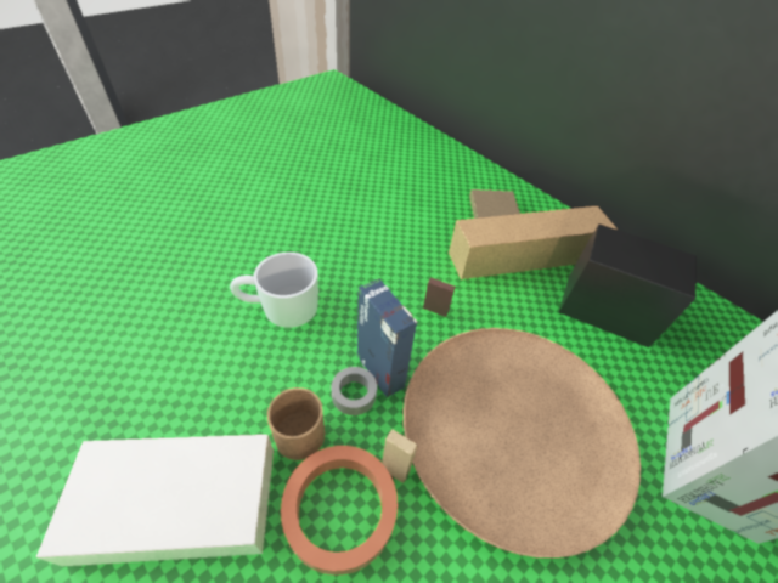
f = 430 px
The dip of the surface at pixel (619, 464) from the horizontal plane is 21 deg.
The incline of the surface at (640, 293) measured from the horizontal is 90 deg.
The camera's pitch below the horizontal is 49 deg.
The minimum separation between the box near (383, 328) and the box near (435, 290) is 8.8 cm.
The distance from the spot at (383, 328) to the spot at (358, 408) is 10.2 cm.
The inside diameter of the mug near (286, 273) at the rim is 6.7 cm.
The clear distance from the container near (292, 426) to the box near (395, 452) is 6.4 cm.
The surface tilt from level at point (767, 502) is 90 deg.
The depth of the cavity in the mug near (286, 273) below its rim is 5.6 cm.
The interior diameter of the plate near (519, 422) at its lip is 23.6 cm.
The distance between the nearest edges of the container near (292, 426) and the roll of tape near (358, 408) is 2.1 cm.
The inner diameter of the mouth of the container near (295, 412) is 4.6 cm.
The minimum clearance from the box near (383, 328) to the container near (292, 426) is 7.3 cm.
